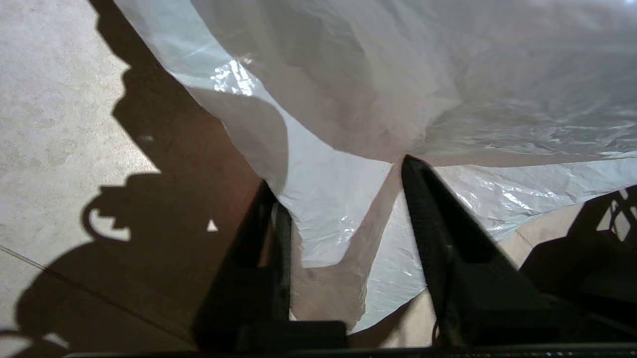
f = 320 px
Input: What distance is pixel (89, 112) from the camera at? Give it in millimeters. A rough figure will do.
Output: ~249 millimetres
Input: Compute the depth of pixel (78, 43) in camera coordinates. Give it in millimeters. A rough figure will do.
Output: ~245 millimetres
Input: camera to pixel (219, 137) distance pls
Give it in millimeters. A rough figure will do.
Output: ~285 millimetres
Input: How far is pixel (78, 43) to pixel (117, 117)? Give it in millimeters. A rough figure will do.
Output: ~59 millimetres
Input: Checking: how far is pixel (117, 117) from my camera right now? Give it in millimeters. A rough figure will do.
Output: ~257 millimetres
